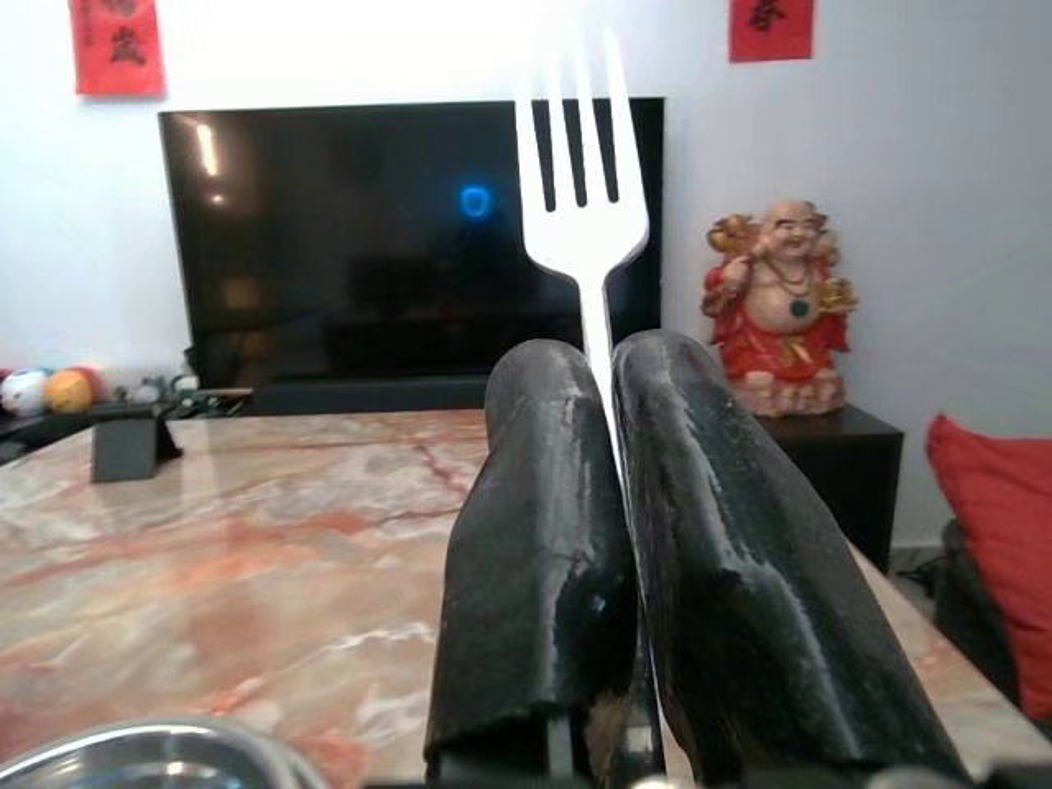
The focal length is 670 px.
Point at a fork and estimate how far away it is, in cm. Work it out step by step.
Pixel: (579, 242)
Opposite edges: (537, 265), (640, 248)
Size in pixels = √((640 − 537)² + (265 − 248)²) = 104 px
Physical size ≈ 1.9 cm
Distance from the camera = focal length × physical size ÷ size in pixels = 670 × 1.9 ÷ 104 = 12.2 cm
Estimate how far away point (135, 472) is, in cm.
71.0
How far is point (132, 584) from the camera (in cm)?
48.7
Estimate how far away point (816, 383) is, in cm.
143.9
